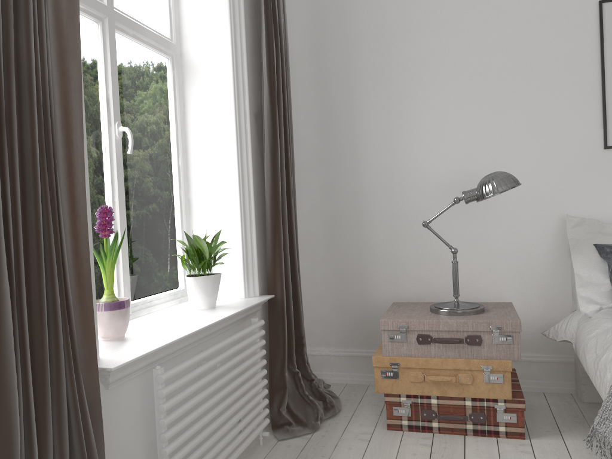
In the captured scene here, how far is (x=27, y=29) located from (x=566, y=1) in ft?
9.26

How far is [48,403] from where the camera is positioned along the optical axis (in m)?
1.27

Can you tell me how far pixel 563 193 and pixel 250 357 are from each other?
1962mm

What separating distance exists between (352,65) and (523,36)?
100 cm

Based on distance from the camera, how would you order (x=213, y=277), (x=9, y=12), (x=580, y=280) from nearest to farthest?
(x=9, y=12) < (x=213, y=277) < (x=580, y=280)

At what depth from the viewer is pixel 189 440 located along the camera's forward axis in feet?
6.69

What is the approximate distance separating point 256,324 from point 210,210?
25.8 inches

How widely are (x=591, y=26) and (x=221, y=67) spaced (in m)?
2.04

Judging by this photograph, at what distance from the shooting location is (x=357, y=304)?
3363 millimetres

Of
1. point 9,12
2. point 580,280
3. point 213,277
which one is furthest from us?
point 580,280

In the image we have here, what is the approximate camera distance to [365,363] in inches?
132

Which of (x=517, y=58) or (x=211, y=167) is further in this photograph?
(x=517, y=58)

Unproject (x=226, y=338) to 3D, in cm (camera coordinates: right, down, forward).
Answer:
(-32, 45, 217)

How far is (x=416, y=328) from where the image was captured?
2552 millimetres

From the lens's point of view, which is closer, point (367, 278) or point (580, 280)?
point (580, 280)

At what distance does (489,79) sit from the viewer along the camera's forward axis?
3.08m

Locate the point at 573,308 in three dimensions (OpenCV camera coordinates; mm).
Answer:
(1493, 439, 2958)

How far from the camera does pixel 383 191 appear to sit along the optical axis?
129 inches

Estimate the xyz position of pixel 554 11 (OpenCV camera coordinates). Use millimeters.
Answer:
(1396, -1222, 2973)

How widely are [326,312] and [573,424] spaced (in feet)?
4.93

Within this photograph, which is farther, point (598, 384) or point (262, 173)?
point (262, 173)

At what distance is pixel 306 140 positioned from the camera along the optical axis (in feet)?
11.2

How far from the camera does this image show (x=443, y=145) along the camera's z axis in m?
3.17
